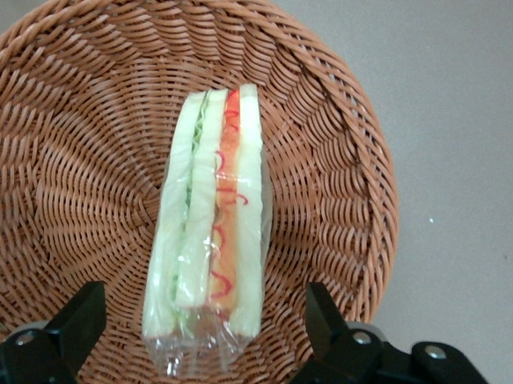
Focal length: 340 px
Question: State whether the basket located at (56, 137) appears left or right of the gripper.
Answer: left

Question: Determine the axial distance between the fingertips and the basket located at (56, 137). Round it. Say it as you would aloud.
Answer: ten centimetres

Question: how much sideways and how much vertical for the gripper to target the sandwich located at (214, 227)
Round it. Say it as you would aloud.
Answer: zero centimetres to the right, three centimetres up

